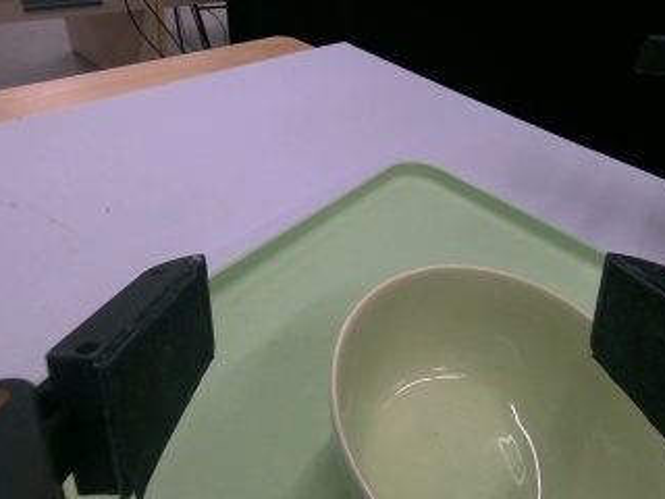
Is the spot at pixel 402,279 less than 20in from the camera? Yep
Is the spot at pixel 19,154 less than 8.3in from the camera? Nope
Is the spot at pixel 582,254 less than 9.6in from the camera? Nope
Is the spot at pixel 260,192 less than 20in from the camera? Yep
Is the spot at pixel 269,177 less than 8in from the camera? Nope
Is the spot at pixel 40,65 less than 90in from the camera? Yep
